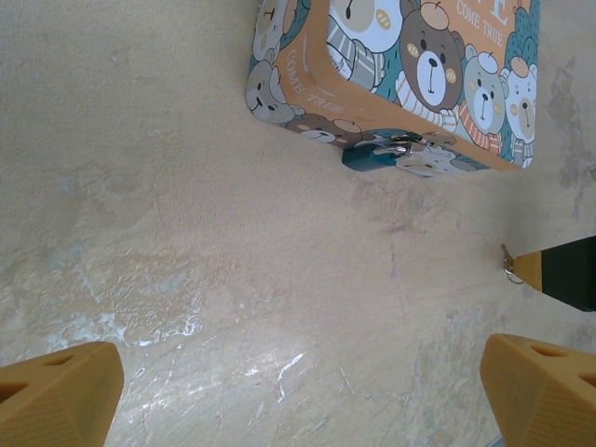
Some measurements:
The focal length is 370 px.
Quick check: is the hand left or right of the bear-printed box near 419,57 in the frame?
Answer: Left
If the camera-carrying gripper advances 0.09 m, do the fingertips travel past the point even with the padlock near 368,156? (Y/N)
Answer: N
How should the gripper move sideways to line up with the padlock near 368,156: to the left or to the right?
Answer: Right
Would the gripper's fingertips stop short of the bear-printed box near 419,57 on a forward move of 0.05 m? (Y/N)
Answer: Y
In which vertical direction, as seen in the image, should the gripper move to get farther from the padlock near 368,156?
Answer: Down
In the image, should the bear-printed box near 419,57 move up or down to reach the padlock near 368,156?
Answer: Down
